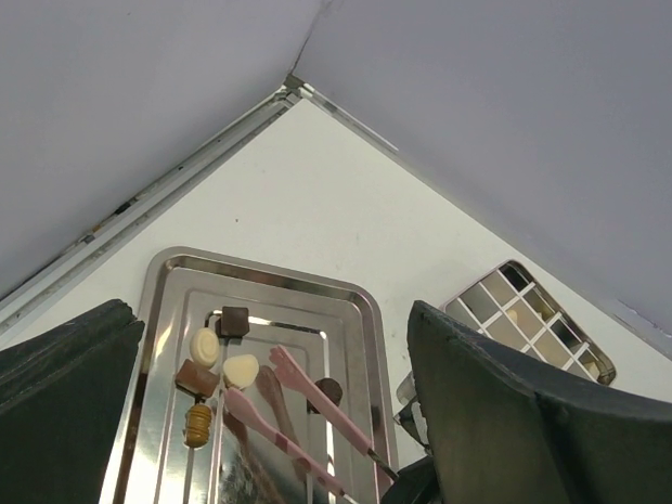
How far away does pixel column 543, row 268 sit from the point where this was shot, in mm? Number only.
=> 761
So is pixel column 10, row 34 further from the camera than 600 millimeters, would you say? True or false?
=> false
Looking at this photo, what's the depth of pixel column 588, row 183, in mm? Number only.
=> 682
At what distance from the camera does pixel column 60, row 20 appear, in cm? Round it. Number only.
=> 27
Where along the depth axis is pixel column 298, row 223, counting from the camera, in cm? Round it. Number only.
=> 58
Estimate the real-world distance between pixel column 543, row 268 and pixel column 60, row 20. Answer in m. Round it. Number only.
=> 0.71
